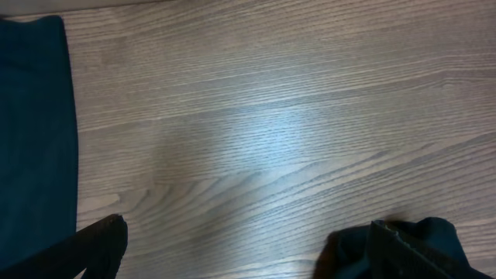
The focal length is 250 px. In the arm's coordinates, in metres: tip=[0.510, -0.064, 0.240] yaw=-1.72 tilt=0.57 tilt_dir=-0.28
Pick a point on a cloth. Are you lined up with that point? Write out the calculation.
Cloth: at (39, 129)
Spot straight below the gripper: (232, 184)
Offset right in the image ≈ -0.247 m
Offset up in the image ≈ 0.067 m
Image right, in the arm's axes = (cos(yaw), sin(yaw)) = (cos(-1.72), sin(-1.72)) = (-0.149, -0.989)
Image up, in the arm's axes = (-sin(yaw), cos(yaw)) = (0.989, -0.149)
Move = offset right · image right + offset up · image up = -0.247 · (-0.149, -0.989) + 0.067 · (0.989, -0.149) = (0.103, 0.234) m
Target = tip + move = (0.510, -0.064) + (0.103, 0.234) = (0.613, 0.170) m
Distance to move = √(0.103² + 0.234²) = 0.256 m
Lined up (within 0.02 m)? 0.256 ≥ 0.02, so no
